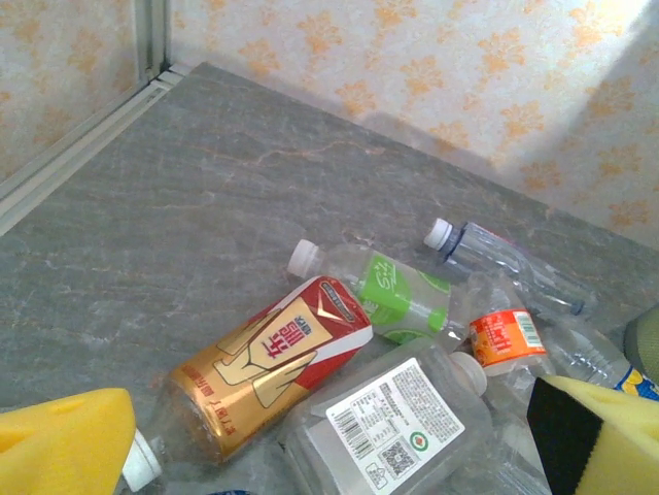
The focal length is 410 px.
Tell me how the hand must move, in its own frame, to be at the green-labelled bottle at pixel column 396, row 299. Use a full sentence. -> In the tool frame, the offset from the fingertips to the green-labelled bottle at pixel column 396, row 299 is 5.5 centimetres right, 10.9 centimetres down and 21.1 centimetres forward.
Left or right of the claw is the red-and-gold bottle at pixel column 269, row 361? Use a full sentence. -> To grasp the red-and-gold bottle at pixel column 269, row 361, the jaws have to slide left.
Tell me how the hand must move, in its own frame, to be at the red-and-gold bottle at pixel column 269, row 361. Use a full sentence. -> Using the gripper's own axes, the move from the fingertips to the red-and-gold bottle at pixel column 269, row 361 is 3.8 centimetres left, 10.5 centimetres down and 13.1 centimetres forward.
